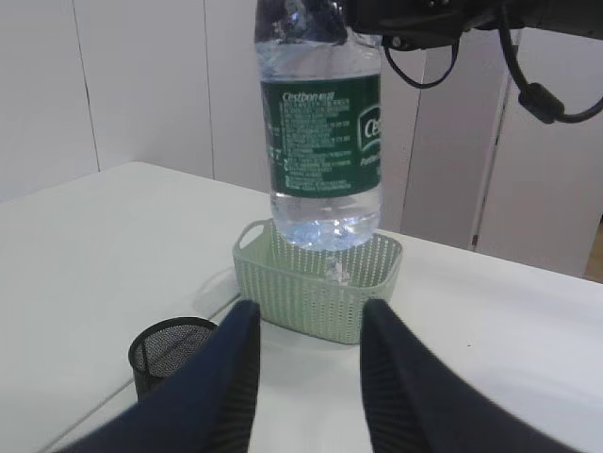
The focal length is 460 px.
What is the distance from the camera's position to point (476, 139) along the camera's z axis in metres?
1.673

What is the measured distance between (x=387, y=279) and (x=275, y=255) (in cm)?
20.2

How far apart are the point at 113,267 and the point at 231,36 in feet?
2.911

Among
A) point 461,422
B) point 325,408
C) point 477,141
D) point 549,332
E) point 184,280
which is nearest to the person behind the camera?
point 461,422

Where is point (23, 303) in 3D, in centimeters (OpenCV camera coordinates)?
(-37.6, 12.5, 62.9)

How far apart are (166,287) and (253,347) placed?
1.995ft

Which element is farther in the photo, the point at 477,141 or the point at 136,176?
the point at 477,141

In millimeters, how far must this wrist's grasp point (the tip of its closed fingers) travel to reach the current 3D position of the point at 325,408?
398

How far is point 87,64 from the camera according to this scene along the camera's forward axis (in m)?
1.016

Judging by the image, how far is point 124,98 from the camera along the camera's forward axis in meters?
1.118

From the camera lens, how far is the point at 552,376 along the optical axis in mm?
537

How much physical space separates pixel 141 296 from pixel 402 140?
1.384 metres

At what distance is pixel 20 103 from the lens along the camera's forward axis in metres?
0.916

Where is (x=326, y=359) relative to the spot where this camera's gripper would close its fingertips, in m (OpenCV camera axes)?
(0.026, 0.142, 0.425)

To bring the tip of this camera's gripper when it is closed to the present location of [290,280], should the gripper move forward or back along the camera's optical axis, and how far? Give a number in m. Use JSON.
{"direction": "forward", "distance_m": 0.425}

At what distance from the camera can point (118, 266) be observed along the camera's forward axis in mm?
723

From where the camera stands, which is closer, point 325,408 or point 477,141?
point 325,408

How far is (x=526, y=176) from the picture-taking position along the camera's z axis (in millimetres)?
1646

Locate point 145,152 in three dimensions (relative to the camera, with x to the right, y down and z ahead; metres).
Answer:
(-0.408, -0.151, 1.209)

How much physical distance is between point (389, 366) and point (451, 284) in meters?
0.656

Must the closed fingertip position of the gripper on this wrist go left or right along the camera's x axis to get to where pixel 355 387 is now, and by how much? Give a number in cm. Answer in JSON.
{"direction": "right", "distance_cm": 5.5}

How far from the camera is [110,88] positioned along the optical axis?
107.9 centimetres

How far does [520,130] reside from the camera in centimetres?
160.0

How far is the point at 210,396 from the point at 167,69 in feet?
4.061

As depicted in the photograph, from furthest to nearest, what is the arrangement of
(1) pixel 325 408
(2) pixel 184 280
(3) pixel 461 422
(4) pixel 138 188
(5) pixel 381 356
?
(4) pixel 138 188, (2) pixel 184 280, (1) pixel 325 408, (5) pixel 381 356, (3) pixel 461 422

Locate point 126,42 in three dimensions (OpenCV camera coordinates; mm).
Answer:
(-409, -389, 1086)
